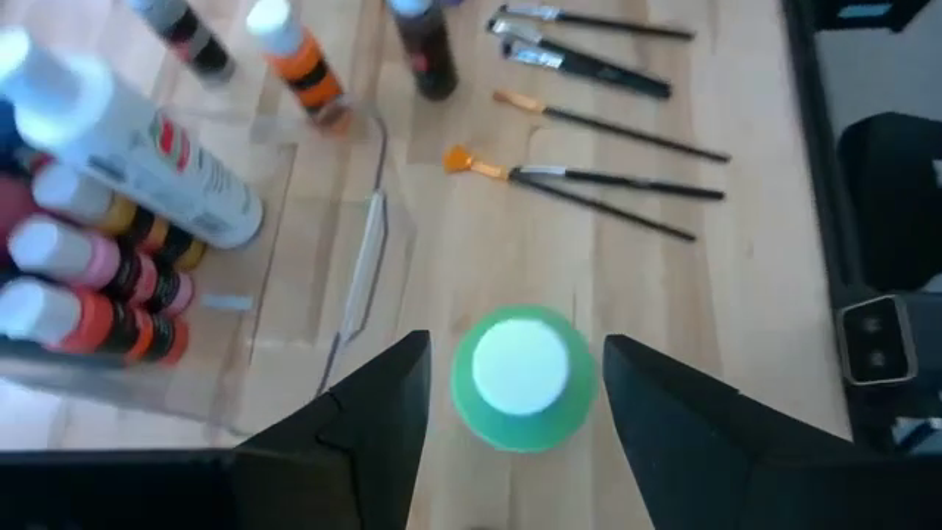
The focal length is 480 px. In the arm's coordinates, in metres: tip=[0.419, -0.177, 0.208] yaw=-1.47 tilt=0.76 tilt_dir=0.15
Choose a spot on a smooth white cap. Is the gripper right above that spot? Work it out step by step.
Smooth white cap: pixel (521, 355)
Going straight down, the gripper lands at: (516, 375)
Gap right in the image ~ 0.002 m
Gap up in the image ~ 0.006 m
Image right, in the arm's axes = (cos(yaw), sin(yaw)) = (cos(-1.47), sin(-1.47)) = (0.101, -0.995)
Image up, in the arm's axes = (-sin(yaw), cos(yaw)) = (0.995, 0.101)
Move = gap right * image right + gap up * image up = 0.002 * (0.101, -0.995) + 0.006 * (0.995, 0.101) = (0.006, -0.001) m
Target = tip + move = (0.419, -0.177) + (0.006, -0.001) = (0.425, -0.178) m
Distance to move = sqrt(0.006**2 + (-0.001)**2) = 0.006 m
Lined up (within 0.02 m)? 0.006 < 0.02, so yes
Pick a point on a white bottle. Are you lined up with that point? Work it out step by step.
White bottle: pixel (86, 119)
Going straight down, the gripper lands at: (516, 375)
Gap right in the image ~ -0.191 m
Gap up in the image ~ 0.123 m
Image right, in the arm's axes = (cos(yaw), sin(yaw)) = (cos(-1.47), sin(-1.47)) = (0.101, -0.995)
Image up, in the arm's axes = (-sin(yaw), cos(yaw)) = (0.995, 0.101)
Move = gap right * image right + gap up * image up = -0.191 * (0.101, -0.995) + 0.123 * (0.995, 0.101) = (0.103, 0.202) m
Target = tip + move = (0.419, -0.177) + (0.103, 0.202) = (0.522, 0.025) m
Distance to move = sqrt(0.103**2 + 0.202**2) = 0.227 m
Lined up (within 0.02 m)? 0.227 >= 0.02, so no
